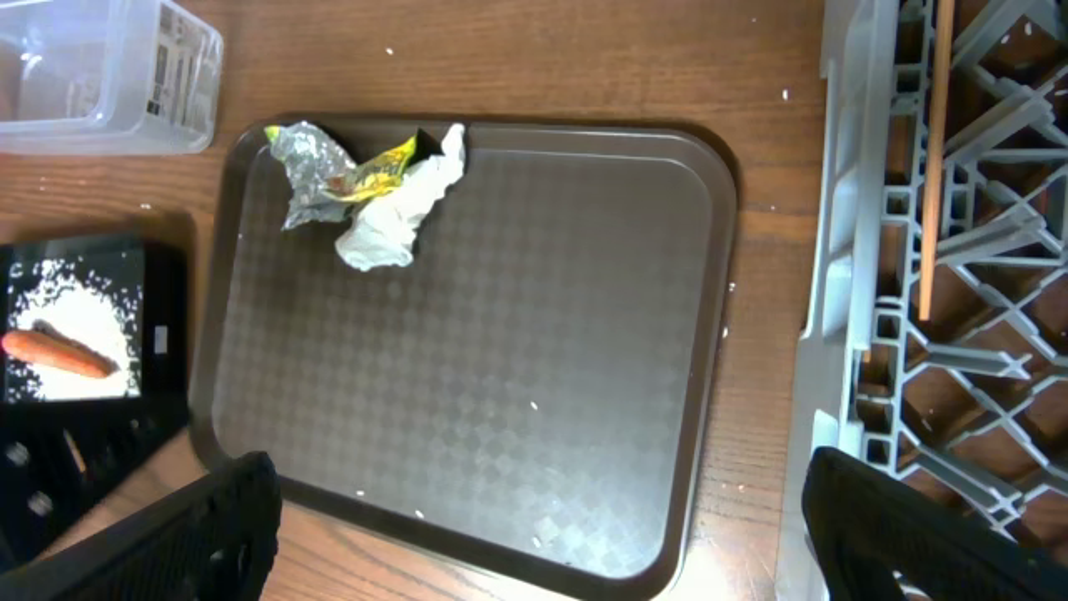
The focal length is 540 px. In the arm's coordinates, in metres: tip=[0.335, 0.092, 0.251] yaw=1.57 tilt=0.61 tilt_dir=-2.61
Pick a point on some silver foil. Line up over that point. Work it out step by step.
Silver foil: at (306, 149)
Spot straight below the gripper: (669, 387)
Offset right in the image ≈ -0.269 m
Offset up in the image ≈ 0.177 m
Image right, in the arm's axes = (cos(yaw), sin(yaw)) = (cos(1.57), sin(1.57)) = (0.001, 1.000)
Image up, in the arm's axes = (-sin(yaw), cos(yaw)) = (-1.000, 0.001)
Move = offset right * image right + offset up * image up = -0.269 * (0.001, 1.000) + 0.177 * (-1.000, 0.001) = (-0.177, -0.269) m
Target = tip + move = (0.335, 0.092) + (-0.177, -0.269) = (0.158, -0.177) m
Length of the move = sqrt((-0.177)^2 + (-0.269)^2) = 0.322 m
Lined up before the move (within 0.02 m)? 0.322 >= 0.02, so no
